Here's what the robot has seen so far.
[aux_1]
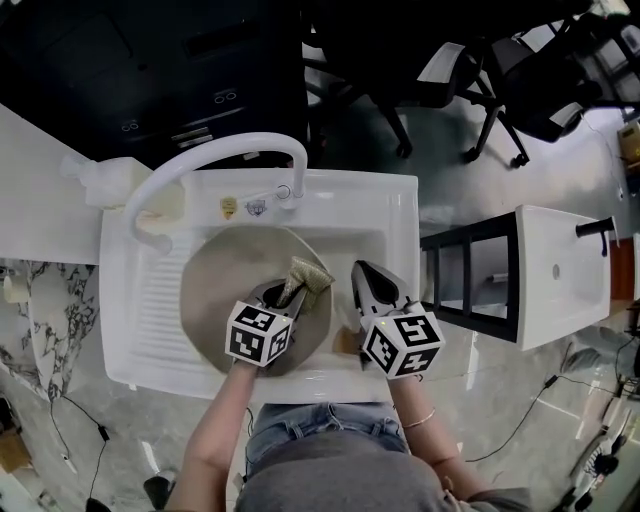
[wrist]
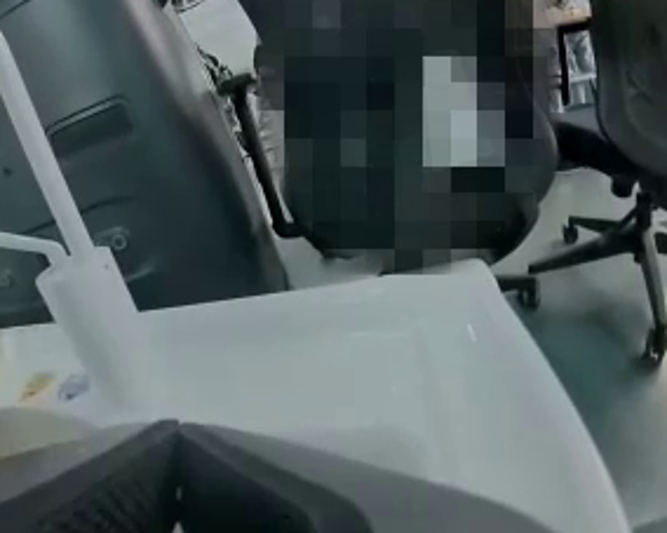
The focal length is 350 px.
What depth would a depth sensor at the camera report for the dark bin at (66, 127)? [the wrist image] 351mm.
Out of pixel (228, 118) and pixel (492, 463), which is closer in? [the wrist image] Pixel (492, 463).
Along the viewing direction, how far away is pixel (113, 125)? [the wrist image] 375mm.
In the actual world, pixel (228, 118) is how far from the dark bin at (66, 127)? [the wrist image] 394mm.
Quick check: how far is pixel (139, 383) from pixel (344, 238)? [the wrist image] 430mm.
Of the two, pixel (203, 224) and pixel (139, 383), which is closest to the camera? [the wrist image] Pixel (139, 383).
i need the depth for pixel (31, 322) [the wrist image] 434mm.
